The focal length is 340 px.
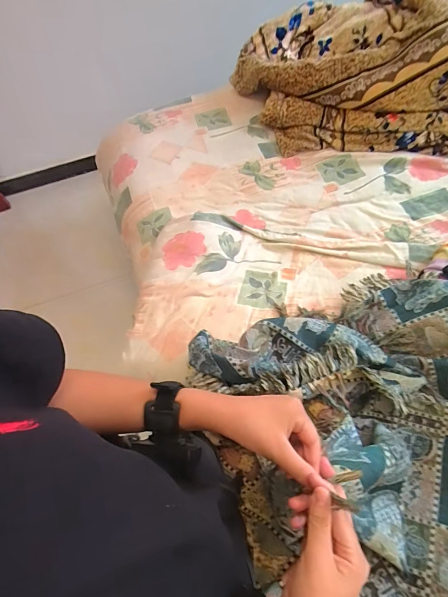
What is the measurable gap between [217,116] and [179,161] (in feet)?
0.770

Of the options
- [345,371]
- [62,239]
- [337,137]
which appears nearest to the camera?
[345,371]

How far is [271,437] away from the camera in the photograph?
0.321 metres

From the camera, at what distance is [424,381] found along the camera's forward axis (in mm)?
690

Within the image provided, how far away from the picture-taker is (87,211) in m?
1.735

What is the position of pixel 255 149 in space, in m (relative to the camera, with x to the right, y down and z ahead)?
(0.109, -0.493, 1.114)

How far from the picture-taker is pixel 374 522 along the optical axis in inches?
23.36

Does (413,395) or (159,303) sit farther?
(159,303)

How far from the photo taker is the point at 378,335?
71.7 cm

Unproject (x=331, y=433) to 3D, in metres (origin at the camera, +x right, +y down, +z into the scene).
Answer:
(0.194, 0.242, 0.587)

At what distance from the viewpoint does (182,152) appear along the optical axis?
3.853ft

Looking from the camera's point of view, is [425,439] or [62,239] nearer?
[425,439]

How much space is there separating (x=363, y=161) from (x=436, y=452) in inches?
33.00

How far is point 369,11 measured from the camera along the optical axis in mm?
1106

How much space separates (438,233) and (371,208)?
0.645 ft

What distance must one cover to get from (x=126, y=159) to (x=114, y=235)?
1.518 ft

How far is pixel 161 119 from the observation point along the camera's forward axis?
50.60 inches

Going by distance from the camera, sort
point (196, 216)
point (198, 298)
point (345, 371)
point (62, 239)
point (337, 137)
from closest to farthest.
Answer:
point (345, 371) < point (198, 298) < point (196, 216) < point (337, 137) < point (62, 239)

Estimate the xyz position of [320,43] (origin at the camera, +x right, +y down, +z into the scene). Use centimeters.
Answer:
(33.1, -86.6, 113.5)

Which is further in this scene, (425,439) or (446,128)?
(446,128)

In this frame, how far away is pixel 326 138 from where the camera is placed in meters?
1.102

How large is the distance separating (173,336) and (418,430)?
595mm

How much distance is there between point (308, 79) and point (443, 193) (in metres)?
0.552
